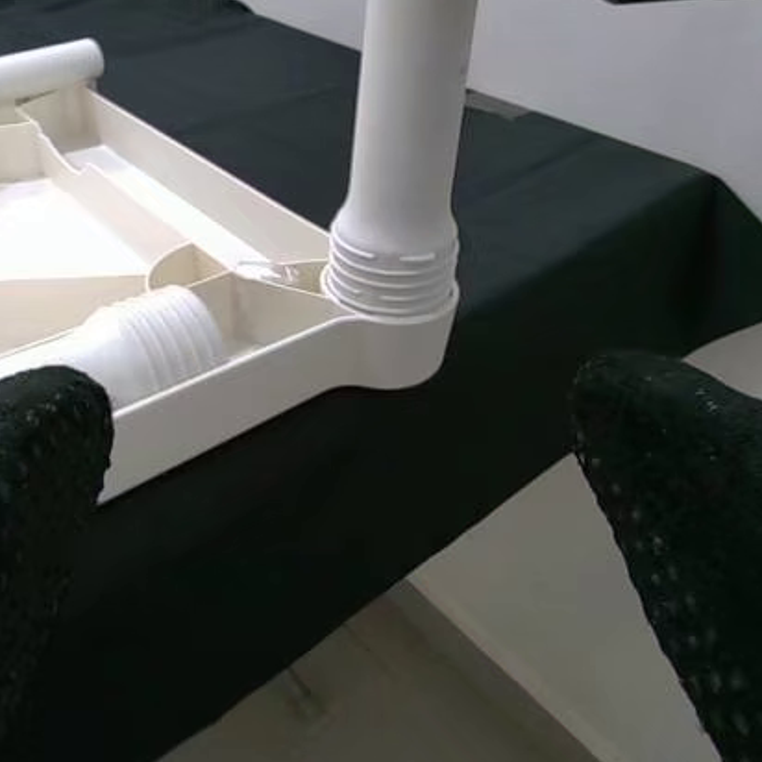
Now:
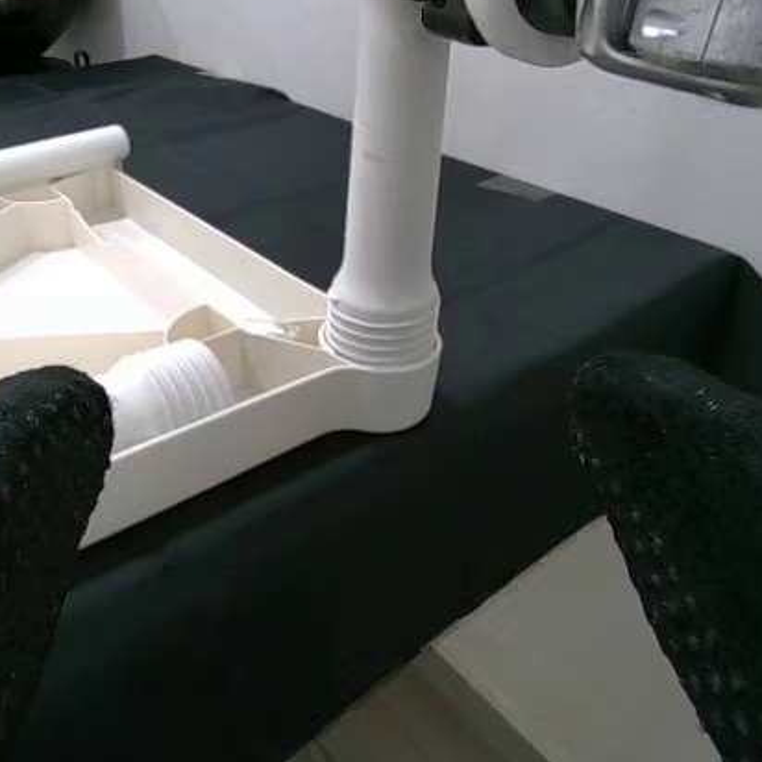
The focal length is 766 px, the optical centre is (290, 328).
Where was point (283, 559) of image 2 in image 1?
[286, 524]
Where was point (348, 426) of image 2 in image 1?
[353, 382]
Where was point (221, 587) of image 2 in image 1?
[221, 557]
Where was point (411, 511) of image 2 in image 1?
[414, 467]
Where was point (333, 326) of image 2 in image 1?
[337, 272]
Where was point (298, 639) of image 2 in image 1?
[300, 604]
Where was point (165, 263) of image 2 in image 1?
[138, 196]
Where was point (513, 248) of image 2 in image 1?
[505, 182]
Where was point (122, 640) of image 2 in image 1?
[118, 620]
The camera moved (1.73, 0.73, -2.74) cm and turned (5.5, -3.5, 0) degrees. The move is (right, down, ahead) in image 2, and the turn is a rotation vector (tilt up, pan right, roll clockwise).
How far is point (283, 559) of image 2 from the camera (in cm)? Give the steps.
Match in image 1: (286, 524)
Lens distortion: small
With the camera's turn undone = (286, 524) rotated by (-5.5, 3.5, 0) degrees = (333, 605)
Disparity in x = 333 - 283 = 50 px
Pixels from centre = 333 - 290 = 43 px
Depth = (focal length * move right - pixels from centre * move ahead) / disparity = (766 * 1.73 - 43 * (-2.74)) / 50 = (1325.18 - (-117.82)) / 50 = 1443 / 50 = 28.9 cm
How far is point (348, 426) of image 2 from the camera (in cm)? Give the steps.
Match in image 1: (353, 382)
Lens distortion: small
With the camera's turn undone = (353, 382) rotated by (-5.5, 3.5, 0) degrees = (401, 457)
Disparity in x = 401 - 348 = 53 px
Pixels from centre = 401 - 290 = 111 px
Depth = (focal length * move right - pixels from centre * move ahead) / disparity = (766 * 1.73 - 111 * (-2.74)) / 53 = (1325.18 - (-304.14)) / 53 = 1629.32 / 53 = 30.7 cm
